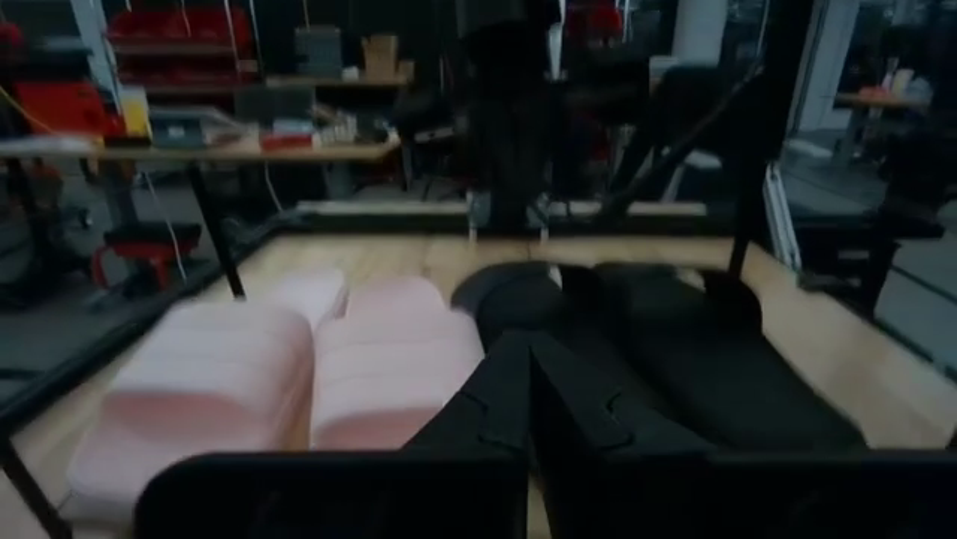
**Question:** so is the pink slide seen at (399,354) left of the tool tip or what
(1) Yes
(2) No
**Answer:** (1)

**Question:** How far is it, along the gripper's heading, from the fingertips to the pink slide seen at (399,354)?
(1) 28.8 centimeters
(2) 13.3 centimeters
**Answer:** (2)

